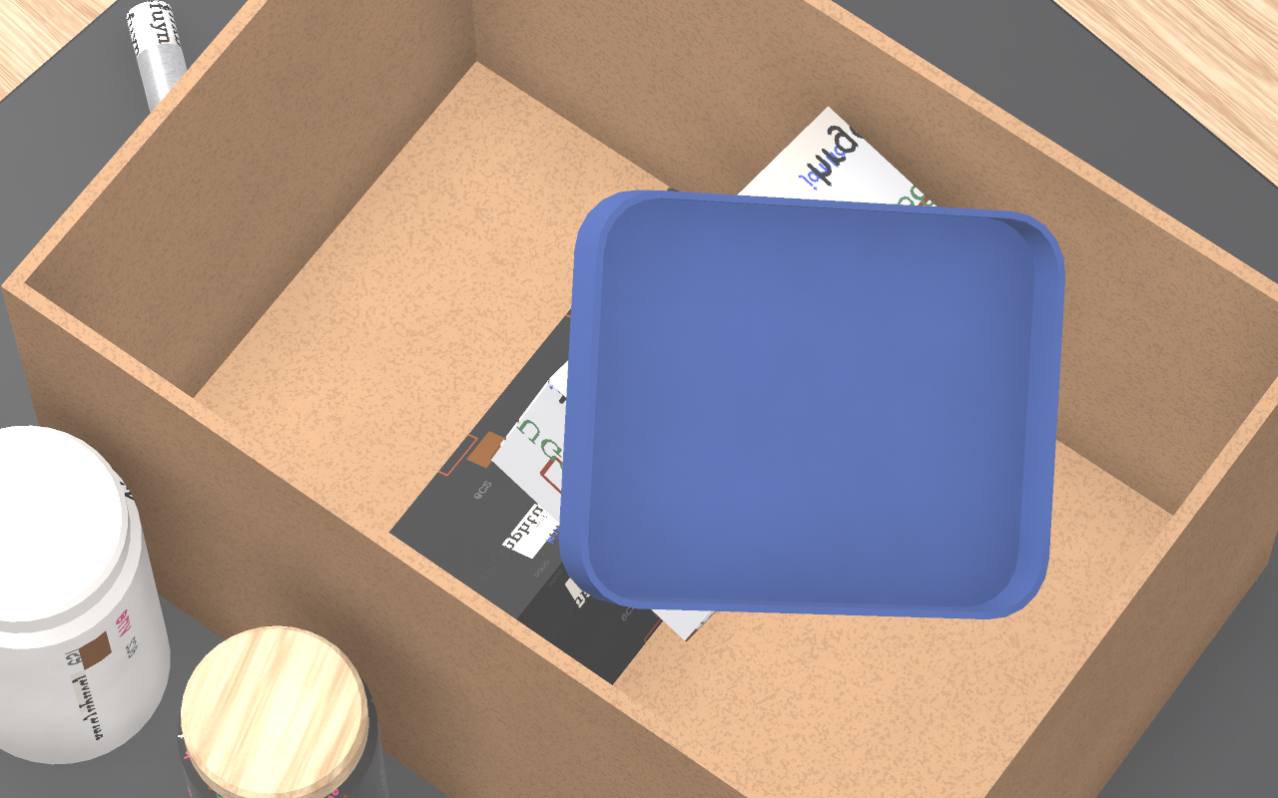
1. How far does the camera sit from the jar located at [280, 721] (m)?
1.79
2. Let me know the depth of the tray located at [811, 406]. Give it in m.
1.76
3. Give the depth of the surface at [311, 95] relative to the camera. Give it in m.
1.90
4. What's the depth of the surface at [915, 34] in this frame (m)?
2.05
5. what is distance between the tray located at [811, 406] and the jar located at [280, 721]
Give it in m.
0.22
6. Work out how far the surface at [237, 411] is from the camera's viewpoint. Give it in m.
1.98
